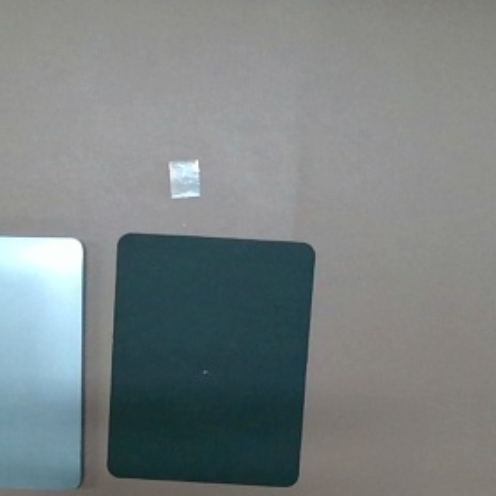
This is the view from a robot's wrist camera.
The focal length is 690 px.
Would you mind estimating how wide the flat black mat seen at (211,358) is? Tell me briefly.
Edge to edge, the flat black mat seen at (211,358) spans 0.161 meters.
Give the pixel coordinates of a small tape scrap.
(185,179)
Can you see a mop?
Nope
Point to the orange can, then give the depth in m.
I don't see an orange can.
